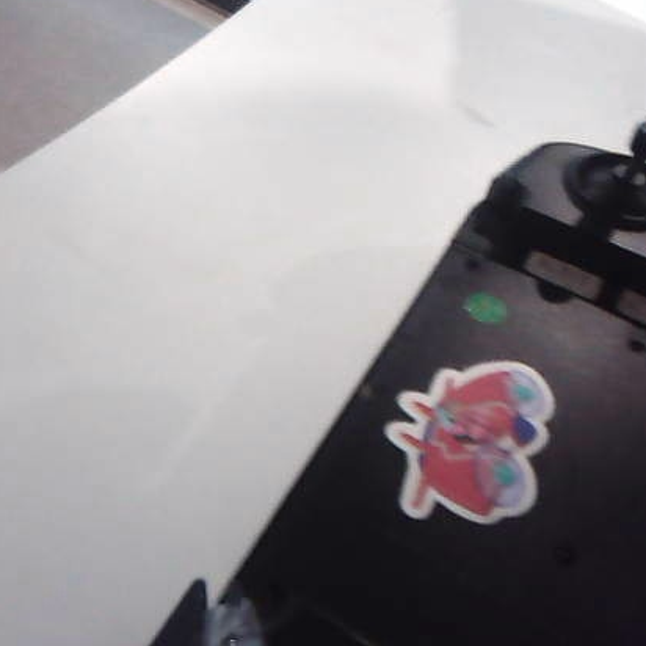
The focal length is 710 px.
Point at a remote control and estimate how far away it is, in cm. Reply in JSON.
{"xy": [518, 510], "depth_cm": 15.4}
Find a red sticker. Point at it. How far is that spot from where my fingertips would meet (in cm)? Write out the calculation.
Where the fingertips would meet: at (212, 608), depth ≈ 9.5 cm
Red sticker: at (471, 441), depth ≈ 16.3 cm
Forward = object depth - fingertip depth = 16.3 - 9.5 = 6.8 cm
Right of the fingertips ≈ 5.3 cm
Down from the fingertips ≈ -1.1 cm
Distance = √(forward² + right² + down²) = √(6.8² + 5.3² + (-1.1)²) = 8.7 cm
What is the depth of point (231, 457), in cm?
18.3
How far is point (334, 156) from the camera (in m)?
0.266
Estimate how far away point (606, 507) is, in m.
0.157
